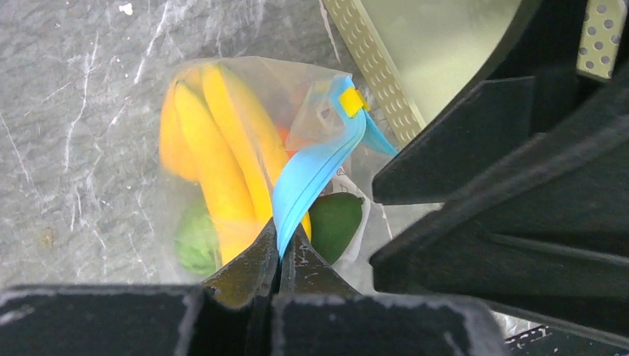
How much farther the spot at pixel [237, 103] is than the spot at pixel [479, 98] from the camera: 4.2 inches.
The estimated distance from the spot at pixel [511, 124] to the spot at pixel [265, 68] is 9.3 inches.
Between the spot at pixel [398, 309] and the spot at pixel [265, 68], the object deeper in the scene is the spot at pixel [265, 68].
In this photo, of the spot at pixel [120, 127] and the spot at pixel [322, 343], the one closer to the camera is the spot at pixel [322, 343].
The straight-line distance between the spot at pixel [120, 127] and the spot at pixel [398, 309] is 14.3 inches.
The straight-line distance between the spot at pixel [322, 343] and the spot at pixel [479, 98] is 5.4 inches.
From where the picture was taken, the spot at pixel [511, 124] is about 5.8 inches away.
